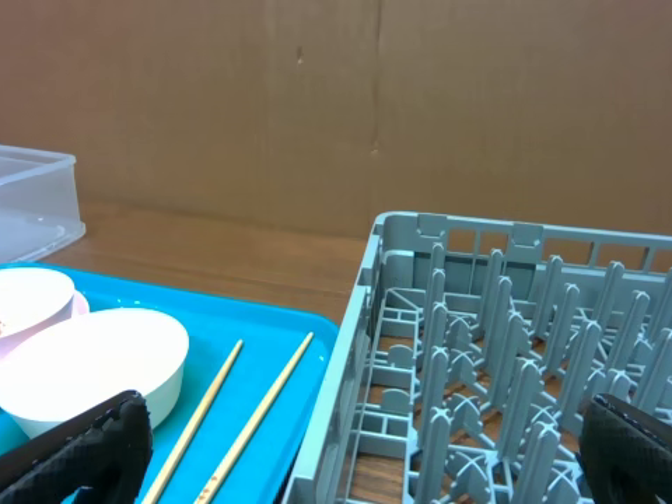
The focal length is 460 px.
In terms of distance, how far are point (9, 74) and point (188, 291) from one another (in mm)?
551

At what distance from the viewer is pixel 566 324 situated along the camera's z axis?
36.8 cm

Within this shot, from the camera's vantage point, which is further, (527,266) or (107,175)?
(107,175)

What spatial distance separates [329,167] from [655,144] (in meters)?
0.41

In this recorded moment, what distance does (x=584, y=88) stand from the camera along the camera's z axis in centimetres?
50.6

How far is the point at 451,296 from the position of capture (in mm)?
460

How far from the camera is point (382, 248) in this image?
45.9 centimetres

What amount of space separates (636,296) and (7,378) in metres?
0.46

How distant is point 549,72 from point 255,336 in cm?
44.1

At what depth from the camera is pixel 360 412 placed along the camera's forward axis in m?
0.32

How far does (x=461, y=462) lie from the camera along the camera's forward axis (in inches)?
10.83

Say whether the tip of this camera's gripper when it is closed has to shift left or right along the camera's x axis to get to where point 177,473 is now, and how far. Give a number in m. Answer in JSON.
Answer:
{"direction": "left", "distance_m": 0.108}

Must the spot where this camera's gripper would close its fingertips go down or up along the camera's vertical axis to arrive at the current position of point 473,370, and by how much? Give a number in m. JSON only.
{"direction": "down", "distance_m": 0.059}

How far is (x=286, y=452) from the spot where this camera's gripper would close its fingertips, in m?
0.24

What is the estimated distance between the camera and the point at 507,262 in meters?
0.46

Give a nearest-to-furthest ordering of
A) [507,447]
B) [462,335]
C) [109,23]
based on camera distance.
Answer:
1. [507,447]
2. [462,335]
3. [109,23]

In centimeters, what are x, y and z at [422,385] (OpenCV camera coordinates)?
(6.6, 10.2, 34.4)

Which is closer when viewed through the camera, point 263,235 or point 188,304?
point 188,304

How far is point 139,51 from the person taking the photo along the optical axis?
2.155ft

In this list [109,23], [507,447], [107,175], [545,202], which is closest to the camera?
[507,447]

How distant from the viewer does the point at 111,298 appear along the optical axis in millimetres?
491

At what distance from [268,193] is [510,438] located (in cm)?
49.5

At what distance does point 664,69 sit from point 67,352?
0.64m

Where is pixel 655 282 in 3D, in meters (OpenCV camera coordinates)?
(0.303, 0.029, 0.409)

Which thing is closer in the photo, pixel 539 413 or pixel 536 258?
pixel 539 413

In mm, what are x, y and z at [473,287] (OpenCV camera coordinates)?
(143, 37, 461)

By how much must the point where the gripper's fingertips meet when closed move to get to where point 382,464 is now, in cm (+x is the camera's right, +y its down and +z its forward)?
(2.7, 11.0, 21.3)
